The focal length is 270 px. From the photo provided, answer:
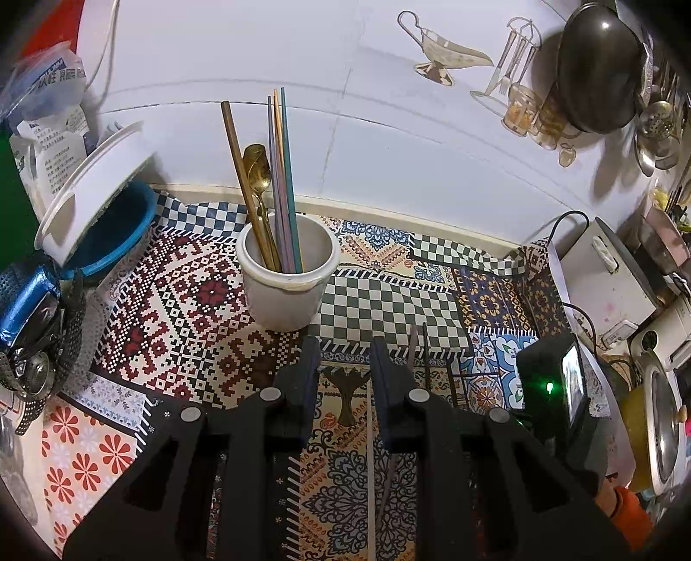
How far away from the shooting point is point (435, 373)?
0.282 meters

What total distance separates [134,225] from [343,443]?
33.7cm

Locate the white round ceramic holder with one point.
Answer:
[289,271]

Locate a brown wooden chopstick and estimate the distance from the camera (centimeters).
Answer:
[235,142], 19.8 centimeters

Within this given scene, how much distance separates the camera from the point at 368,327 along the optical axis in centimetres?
30.2

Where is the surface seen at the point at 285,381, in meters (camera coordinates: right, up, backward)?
(-0.022, -0.038, -0.090)

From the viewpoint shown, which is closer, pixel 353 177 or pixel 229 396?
pixel 229 396

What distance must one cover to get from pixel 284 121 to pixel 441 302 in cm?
30.0

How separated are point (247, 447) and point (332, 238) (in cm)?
20.5

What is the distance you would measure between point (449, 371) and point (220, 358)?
0.839 feet

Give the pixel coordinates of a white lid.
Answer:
(96,196)

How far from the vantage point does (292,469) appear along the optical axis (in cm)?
18.3

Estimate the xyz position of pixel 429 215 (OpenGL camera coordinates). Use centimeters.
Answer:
(13.5, 10.2, -40.7)

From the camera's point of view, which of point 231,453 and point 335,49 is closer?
point 231,453

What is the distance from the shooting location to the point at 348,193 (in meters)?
0.372

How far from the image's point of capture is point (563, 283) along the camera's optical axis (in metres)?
0.377

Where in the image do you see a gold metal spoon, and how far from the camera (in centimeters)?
(258, 172), 22.0 centimeters

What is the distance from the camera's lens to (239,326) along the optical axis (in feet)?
0.852

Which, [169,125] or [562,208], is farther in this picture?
[562,208]

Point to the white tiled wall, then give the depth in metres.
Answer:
(388, 129), 0.298 metres

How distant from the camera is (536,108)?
250 mm

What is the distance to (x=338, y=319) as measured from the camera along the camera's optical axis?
0.300m

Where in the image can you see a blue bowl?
(116, 228)
